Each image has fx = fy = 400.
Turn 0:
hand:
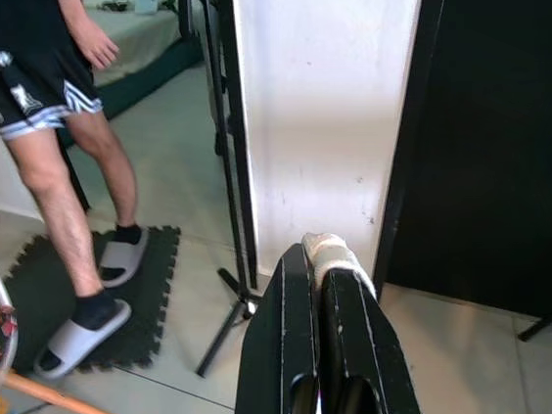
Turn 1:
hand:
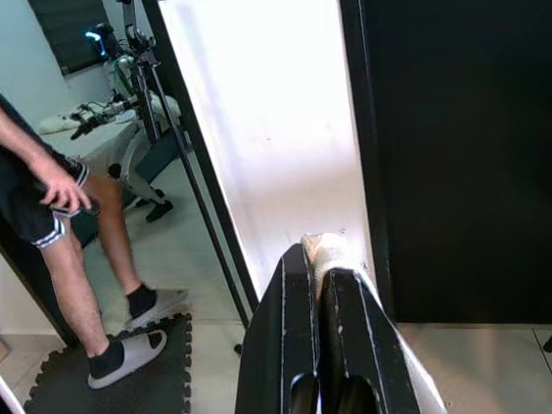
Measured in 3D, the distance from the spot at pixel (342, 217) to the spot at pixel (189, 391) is 69cm.
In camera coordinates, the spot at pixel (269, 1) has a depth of 72cm.
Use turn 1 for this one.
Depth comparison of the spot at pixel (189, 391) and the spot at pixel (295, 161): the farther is the spot at pixel (189, 391).
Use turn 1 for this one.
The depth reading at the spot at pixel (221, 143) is 89cm.
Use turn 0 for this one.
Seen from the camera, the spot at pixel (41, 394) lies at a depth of 77cm.
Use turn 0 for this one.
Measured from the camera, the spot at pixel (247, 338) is 8cm away.
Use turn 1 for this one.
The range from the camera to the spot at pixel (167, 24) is 78cm.
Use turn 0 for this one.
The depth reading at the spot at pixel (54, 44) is 89cm.
